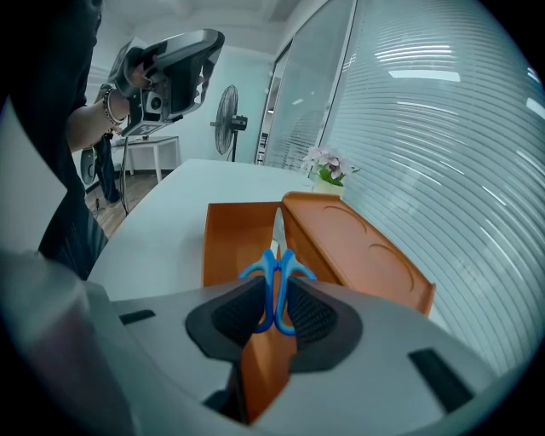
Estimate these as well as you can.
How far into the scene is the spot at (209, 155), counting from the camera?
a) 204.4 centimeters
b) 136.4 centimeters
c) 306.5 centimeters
a)
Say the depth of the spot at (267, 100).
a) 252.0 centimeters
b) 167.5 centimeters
b)
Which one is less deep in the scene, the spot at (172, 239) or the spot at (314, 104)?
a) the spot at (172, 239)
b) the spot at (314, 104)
a)
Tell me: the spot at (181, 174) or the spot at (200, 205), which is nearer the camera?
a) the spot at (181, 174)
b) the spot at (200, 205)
b)
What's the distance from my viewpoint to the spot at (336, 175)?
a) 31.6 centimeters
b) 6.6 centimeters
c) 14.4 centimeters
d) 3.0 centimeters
a)
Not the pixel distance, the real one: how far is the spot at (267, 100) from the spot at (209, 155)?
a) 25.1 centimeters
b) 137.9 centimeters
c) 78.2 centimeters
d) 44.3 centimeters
b)
